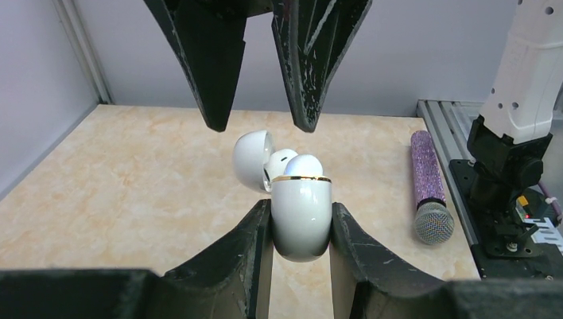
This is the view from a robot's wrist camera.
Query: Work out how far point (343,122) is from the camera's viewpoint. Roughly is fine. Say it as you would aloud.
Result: Seventy centimetres
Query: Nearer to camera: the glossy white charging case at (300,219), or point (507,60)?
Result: The glossy white charging case at (300,219)
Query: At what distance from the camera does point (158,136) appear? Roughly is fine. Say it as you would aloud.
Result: Sixty-eight centimetres
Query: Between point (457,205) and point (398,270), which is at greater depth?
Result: Point (457,205)
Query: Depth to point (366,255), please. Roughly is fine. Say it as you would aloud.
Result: Nine centimetres
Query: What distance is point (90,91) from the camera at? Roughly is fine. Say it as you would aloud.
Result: Eighty-one centimetres
